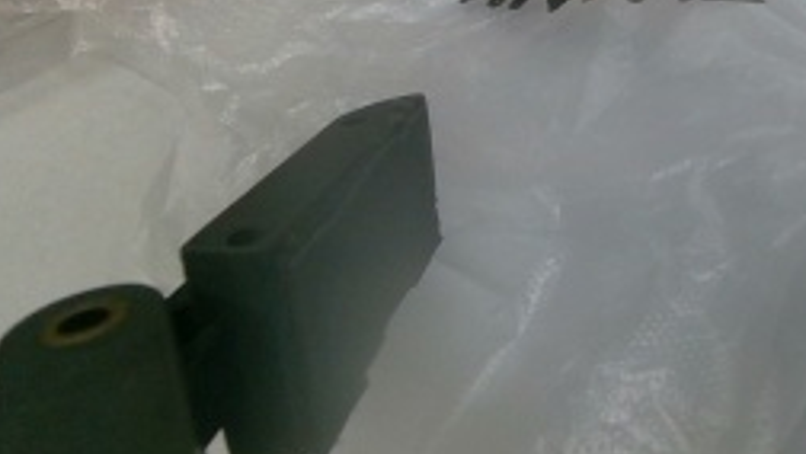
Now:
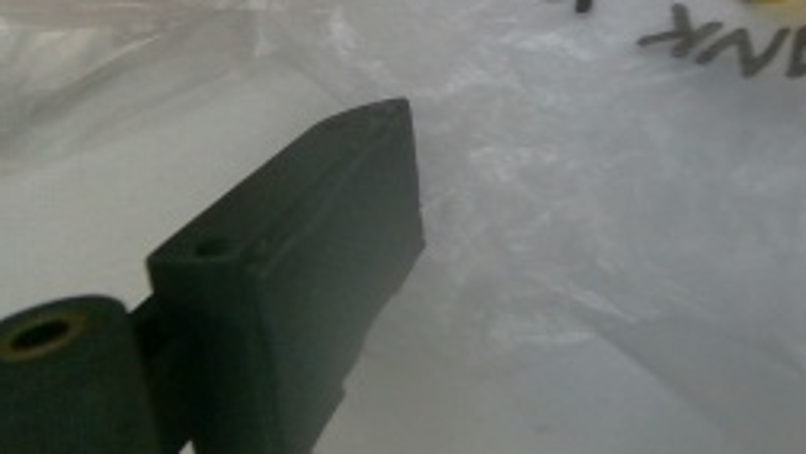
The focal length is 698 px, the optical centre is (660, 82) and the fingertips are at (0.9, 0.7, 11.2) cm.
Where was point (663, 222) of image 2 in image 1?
[473, 141]
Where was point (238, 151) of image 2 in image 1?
[52, 139]
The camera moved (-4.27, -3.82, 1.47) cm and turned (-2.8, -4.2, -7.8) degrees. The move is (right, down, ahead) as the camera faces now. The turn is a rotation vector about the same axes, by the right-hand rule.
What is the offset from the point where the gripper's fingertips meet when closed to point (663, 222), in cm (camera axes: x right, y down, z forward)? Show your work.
In image 1: (473, 141)
Lens distortion: small
With the camera's turn undone = (473, 141) rotated by (2.8, 4.2, 7.8) degrees = (523, 84)
Shift in x = 523 − 663 = -140 px
Pixels from centre = 523 − 660 = -137 px
Depth = (focal length × move right − pixels from centre × move ahead) / shift = (698 × (-4.27) − (-137) × 1.47) / (-140) = (-2980.46 − (-201.39)) / (-140) = -2779.07 / (-140) = 19.9 cm
Right of the camera = (x − centre x) × depth / focal length = (663 − 660) × 19.9 / 698 = 0.1 cm
Down from the camera = (y − centre y) × depth / focal length = (222 − 82) × 19.9 / 698 = 4.0 cm
Offset = (right, down, depth) − fingertips = (0.1, 4.0, 19.9) − (0.9, 0.7, 11.2) = (-0.8, 3.3, 8.7) cm
Between the fingers? no
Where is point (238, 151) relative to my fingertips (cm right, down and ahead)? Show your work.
In image 1: (52, 139)
Lens distortion: small
With the camera's turn undone = (52, 139) rotated by (2.8, 4.2, 7.8) degrees = (137, 28)
Shift in y = 28 − 151 = -123 px
Pixels from centre = 28 − 82 = -54 px
Depth = (focal length × move down − pixels from centre × move ahead) / shift = (698 × (-3.82) − (-54) × 1.47) / (-123) = (-2666.36 − (-79.38)) / (-123) = -2586.98 / (-123) = 21.0 cm
Right of the camera = (x − centre x) × depth / focal length = (238 − 660) × 21.0 / 698 = -12.7 cm
Down from the camera = (y − centre y) × depth / focal length = (151 − 82) × 21.0 / 698 = 2.1 cm
Offset = (right, down, depth) − fingertips = (-12.7, 2.1, 21.0) − (0.9, 0.7, 11.2) = (-13.6, 1.4, 9.8) cm
Between the fingers? no
